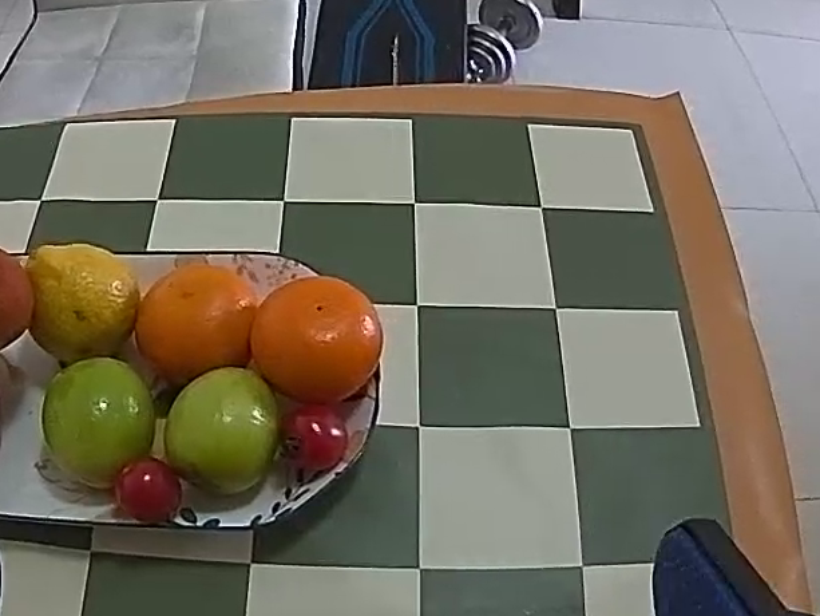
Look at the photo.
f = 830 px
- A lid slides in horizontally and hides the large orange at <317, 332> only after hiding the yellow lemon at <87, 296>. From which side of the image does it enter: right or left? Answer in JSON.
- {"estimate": "left"}
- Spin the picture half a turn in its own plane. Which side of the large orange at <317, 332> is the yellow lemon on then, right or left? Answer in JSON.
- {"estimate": "right"}
